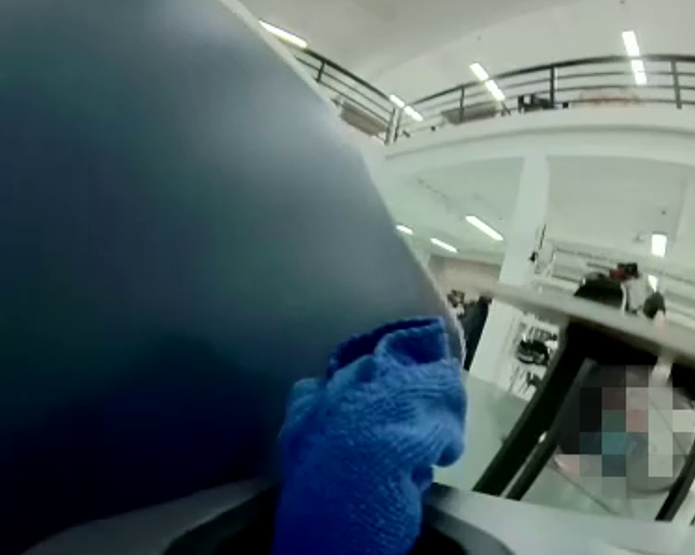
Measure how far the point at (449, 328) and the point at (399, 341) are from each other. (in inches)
It comes to 8.1 inches.
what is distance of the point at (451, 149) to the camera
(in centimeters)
Estimated at 329.4 centimeters.
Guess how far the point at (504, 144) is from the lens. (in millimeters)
That's 2744 millimeters.
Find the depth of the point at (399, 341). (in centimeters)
About 8.6 centimeters from the camera.
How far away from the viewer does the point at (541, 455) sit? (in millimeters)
The camera is 597 millimeters from the point at (541, 455).
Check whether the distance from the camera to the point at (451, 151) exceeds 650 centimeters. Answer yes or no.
No
